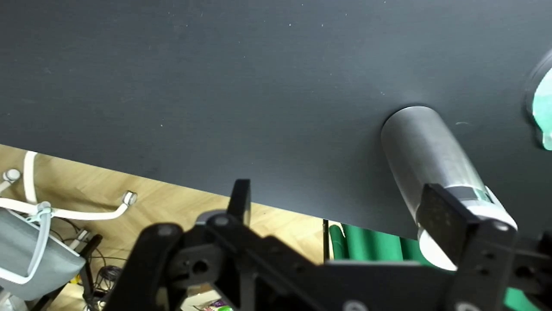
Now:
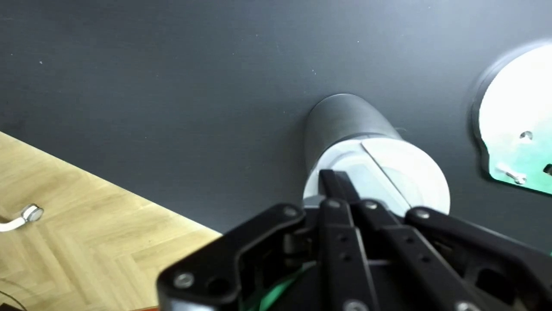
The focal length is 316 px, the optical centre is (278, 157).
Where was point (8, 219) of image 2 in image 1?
[113, 206]
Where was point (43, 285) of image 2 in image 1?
hidden
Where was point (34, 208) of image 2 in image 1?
[130, 194]
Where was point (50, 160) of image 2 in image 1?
hidden
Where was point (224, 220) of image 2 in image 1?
[321, 209]
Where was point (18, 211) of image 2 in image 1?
[118, 198]
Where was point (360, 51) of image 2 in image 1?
[421, 69]
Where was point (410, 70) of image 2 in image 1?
[467, 76]
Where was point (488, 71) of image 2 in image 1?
[540, 64]
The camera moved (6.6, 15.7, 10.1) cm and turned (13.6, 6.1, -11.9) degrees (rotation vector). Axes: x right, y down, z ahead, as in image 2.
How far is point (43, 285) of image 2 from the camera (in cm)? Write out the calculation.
Match in image 1: hidden, so can't triangulate
Depth ≈ 152.6 cm
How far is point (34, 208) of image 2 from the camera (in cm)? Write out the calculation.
Match in image 1: (130, 194)
Lens distortion: small
With the camera's turn undone = (130, 194) rotated by (-13.6, -6.1, 11.9) degrees = (65, 238)
Disparity in x = 65 − 34 = 31 px
Pixels from centre = 65 − 278 = -213 px
Depth = (focal length × move right − pixels from centre × move ahead) ÷ disparity = (316 × 6.6 − (-213) × 10.1) ÷ 31 = (2085.6 − (-2151.3)) ÷ 31 = 4236.9 ÷ 31 = 136.7 cm
